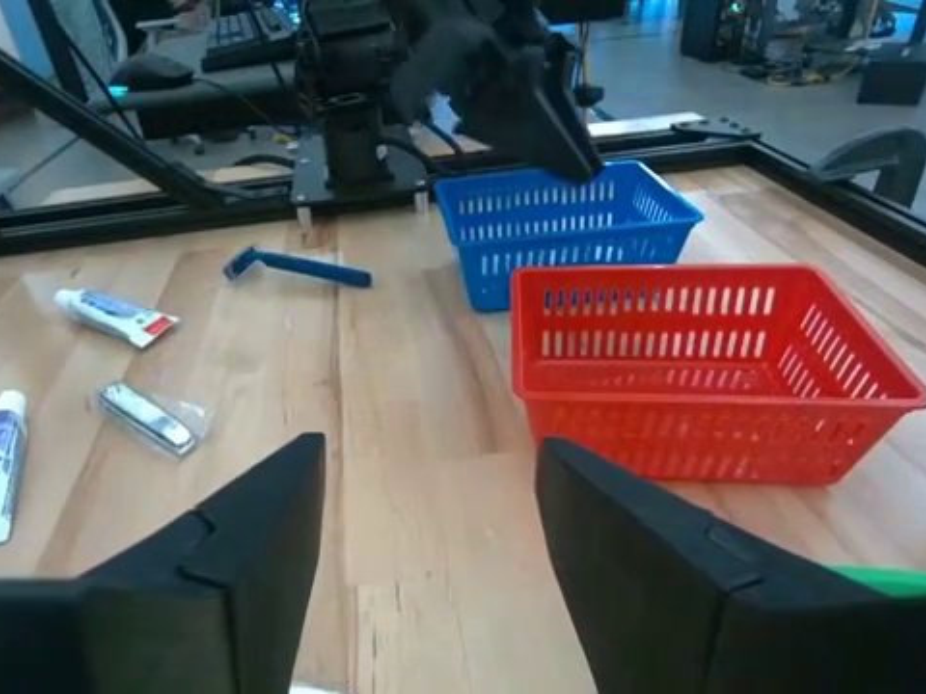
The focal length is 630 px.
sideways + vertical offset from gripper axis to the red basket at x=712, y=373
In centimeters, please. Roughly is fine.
17 cm right / 7 cm down
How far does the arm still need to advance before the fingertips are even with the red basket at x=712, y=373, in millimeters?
Approximately 216 mm
